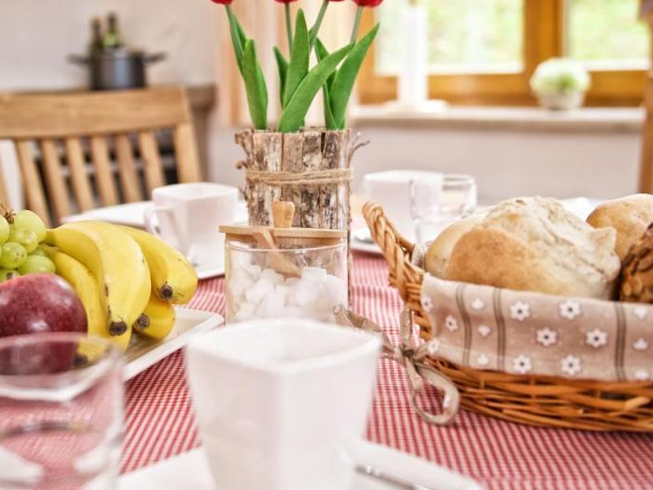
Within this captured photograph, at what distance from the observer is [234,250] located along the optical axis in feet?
2.64

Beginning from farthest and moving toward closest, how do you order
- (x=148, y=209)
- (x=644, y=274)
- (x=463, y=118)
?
(x=463, y=118) > (x=148, y=209) > (x=644, y=274)

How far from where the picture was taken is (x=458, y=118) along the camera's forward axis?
278 cm

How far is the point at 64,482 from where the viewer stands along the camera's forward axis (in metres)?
0.48

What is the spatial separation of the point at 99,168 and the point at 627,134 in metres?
1.44

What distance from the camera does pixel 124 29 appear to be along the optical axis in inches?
147

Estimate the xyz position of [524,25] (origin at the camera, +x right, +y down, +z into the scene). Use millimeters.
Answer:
(596, -661, 2890)

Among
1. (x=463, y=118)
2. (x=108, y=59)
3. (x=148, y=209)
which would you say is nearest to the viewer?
(x=148, y=209)

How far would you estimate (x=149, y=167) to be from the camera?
182cm

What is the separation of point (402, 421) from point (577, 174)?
6.66 ft

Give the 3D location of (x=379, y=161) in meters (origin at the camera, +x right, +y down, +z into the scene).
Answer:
(0.17, -0.26, 3.02)

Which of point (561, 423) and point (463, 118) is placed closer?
point (561, 423)

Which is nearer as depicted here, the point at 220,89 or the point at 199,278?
the point at 199,278

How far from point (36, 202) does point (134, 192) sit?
0.21m

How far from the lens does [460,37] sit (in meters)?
3.04

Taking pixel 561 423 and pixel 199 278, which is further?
pixel 199 278

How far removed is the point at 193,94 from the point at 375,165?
77cm

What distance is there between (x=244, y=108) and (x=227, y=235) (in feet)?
7.96

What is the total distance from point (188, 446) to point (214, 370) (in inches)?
7.0

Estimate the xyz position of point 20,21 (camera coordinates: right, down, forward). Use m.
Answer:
(-1.17, -0.86, 3.55)

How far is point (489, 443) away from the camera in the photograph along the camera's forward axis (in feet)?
2.21

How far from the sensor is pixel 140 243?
90 cm

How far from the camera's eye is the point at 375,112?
2971 millimetres
